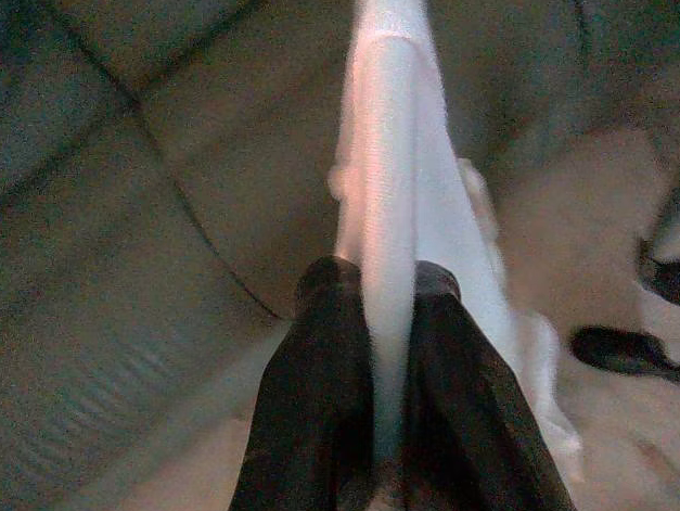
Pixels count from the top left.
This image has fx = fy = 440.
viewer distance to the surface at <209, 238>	19.9 inches
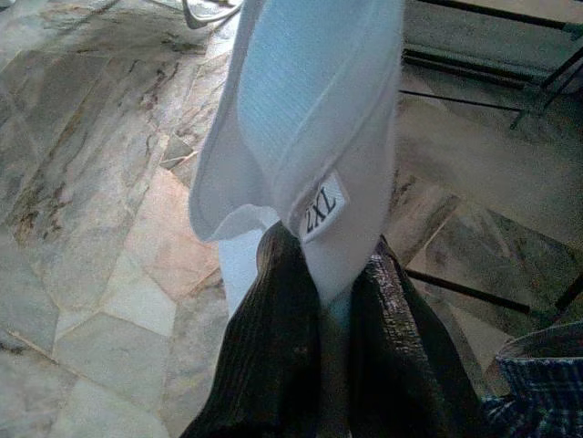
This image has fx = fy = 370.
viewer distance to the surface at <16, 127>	38.3 inches
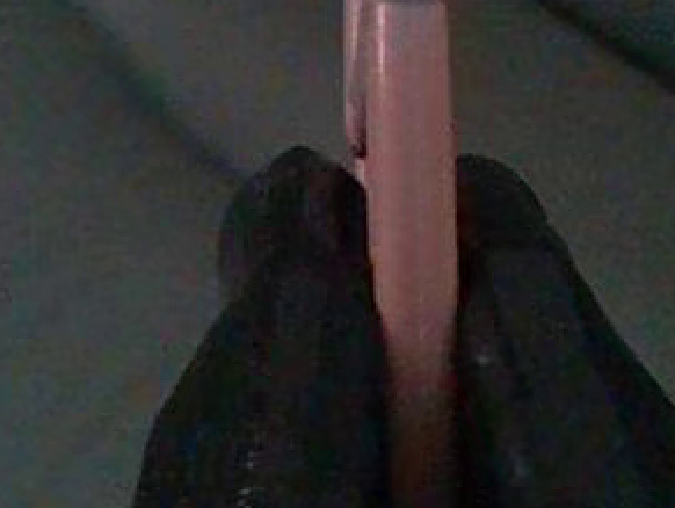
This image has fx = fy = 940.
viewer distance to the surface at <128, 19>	19.2 inches
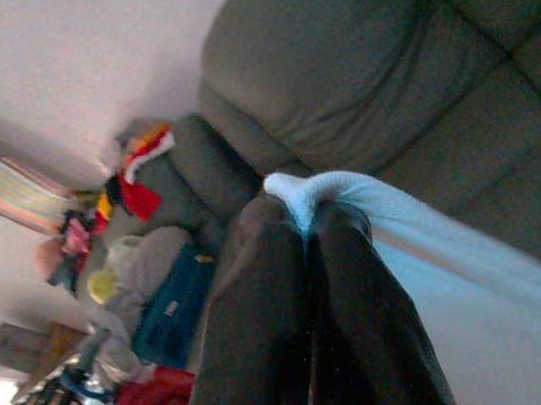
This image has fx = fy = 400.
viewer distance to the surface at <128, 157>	51.9 inches
